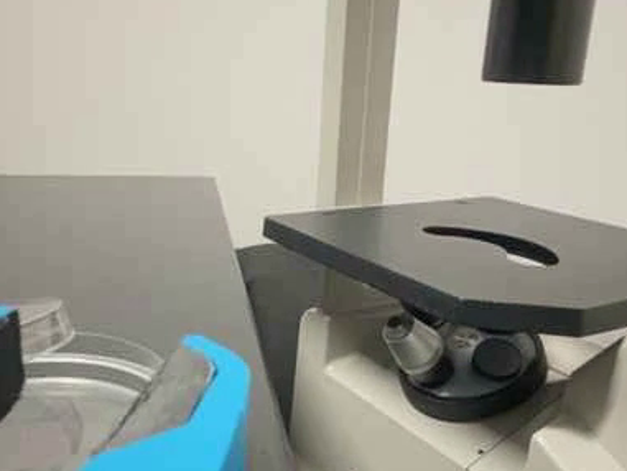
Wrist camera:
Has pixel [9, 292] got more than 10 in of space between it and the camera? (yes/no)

yes

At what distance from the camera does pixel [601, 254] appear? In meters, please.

Depth: 0.326 m.

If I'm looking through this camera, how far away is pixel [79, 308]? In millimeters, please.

307 mm.

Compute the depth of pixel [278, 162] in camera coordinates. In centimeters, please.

Roughly 93.3 cm.

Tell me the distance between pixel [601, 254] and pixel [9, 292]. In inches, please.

Estimated: 10.5 in.

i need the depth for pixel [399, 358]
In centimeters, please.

I'd say 32.4 cm.

